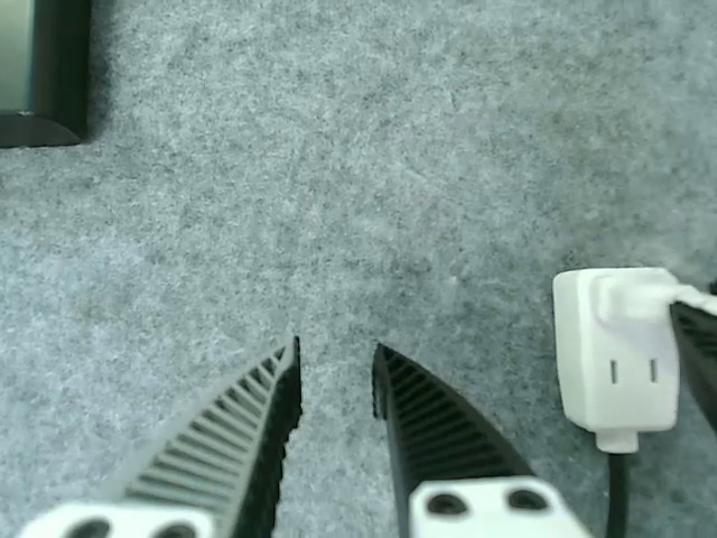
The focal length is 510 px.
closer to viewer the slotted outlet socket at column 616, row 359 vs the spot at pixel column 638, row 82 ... the slotted outlet socket at column 616, row 359
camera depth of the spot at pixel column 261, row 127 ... 6 inches
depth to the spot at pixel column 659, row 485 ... 6 inches
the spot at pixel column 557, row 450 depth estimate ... 6 inches
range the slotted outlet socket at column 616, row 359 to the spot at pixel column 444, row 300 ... 2 inches
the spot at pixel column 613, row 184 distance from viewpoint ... 6 inches
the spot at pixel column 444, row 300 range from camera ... 6 inches
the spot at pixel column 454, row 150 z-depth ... 6 inches
